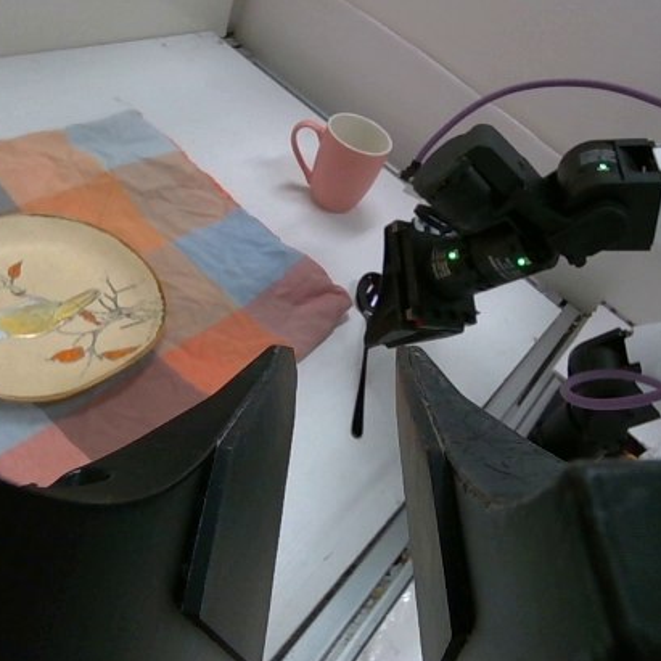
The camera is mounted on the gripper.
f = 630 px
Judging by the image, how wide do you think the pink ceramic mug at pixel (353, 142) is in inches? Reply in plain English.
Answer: It's about 4.6 inches across.
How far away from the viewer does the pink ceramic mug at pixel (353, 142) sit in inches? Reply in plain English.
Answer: Estimated at 30.6 inches.
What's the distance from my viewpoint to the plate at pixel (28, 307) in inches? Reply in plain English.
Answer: Around 20.5 inches.
